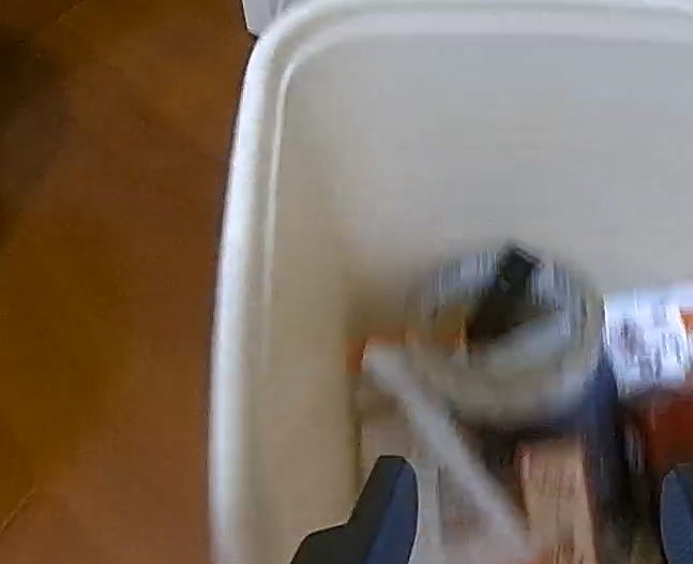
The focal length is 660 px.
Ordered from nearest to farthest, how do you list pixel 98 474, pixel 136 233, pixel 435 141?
pixel 435 141 → pixel 98 474 → pixel 136 233

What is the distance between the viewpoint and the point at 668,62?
246mm

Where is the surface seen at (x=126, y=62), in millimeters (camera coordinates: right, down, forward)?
(-232, -215, 619)

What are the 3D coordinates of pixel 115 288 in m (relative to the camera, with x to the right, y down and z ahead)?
(-0.180, 0.004, 0.489)

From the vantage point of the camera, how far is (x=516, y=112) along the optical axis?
0.901 feet

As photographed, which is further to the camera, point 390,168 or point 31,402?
point 31,402

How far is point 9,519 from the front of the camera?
41.2 centimetres

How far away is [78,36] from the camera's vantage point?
2.135 ft

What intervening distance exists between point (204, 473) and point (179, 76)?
0.368 m

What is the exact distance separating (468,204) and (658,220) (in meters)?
0.104

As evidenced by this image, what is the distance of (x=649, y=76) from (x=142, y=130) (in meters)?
0.446

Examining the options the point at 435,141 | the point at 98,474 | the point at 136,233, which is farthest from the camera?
the point at 136,233

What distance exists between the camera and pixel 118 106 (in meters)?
0.587

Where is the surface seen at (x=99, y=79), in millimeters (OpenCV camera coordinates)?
(-257, -196, 610)

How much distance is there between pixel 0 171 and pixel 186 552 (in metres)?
0.395

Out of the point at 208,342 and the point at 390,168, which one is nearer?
the point at 390,168

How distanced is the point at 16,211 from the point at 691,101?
0.531m

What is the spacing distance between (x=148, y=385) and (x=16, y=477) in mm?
127

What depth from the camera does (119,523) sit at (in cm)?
40.3

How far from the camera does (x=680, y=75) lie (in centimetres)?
25.0

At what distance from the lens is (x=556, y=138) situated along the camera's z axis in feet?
0.938

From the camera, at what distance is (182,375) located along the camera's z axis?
1.476 ft

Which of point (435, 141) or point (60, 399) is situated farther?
point (60, 399)
